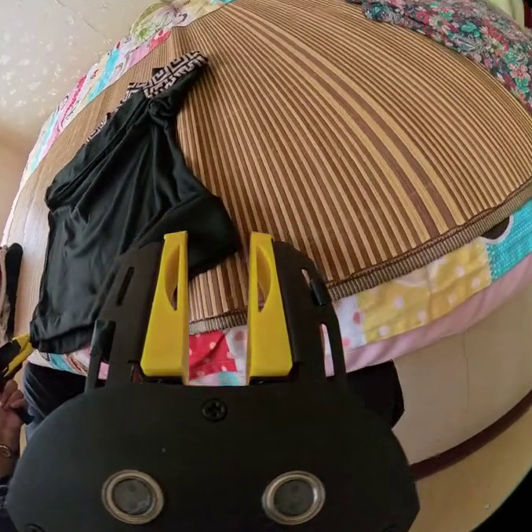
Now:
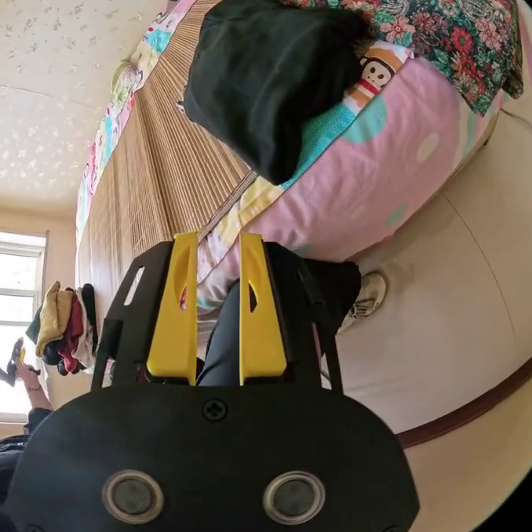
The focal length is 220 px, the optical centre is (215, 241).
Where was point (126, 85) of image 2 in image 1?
[158, 22]
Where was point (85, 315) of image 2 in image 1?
[5, 287]
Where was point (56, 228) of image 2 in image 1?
[5, 159]
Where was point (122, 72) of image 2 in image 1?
[158, 9]
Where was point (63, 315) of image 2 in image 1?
out of view
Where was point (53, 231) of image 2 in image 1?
[1, 160]
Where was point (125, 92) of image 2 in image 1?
[152, 29]
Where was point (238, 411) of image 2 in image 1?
on the gripper
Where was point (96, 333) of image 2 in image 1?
[14, 315]
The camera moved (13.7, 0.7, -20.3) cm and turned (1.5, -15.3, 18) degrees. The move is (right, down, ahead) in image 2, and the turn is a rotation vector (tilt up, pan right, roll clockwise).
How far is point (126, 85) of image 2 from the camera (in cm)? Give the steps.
Match in image 1: (158, 22)
Lens distortion: too large to triangulate
Estimated depth ≈ 96.9 cm
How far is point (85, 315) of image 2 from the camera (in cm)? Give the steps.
Match in image 1: (5, 287)
Lens distortion: too large to triangulate
Estimated depth ≈ 86.5 cm
